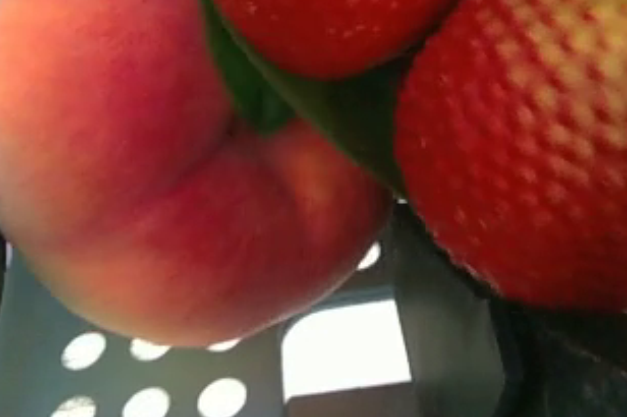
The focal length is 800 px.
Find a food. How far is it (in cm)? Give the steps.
Pixel: (182, 228)
Edges: (11, 240), (221, 83)
Span in pixels = √((221 − 11)² + (240 − 83)²) = 262 px
True span ≈ 4.1 cm
Distance = focal length × true span / span in pixels = 800 × 4.1 / 262 = 12.5 cm
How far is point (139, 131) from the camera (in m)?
0.114
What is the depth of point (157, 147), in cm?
11.6
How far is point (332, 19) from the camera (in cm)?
9.1
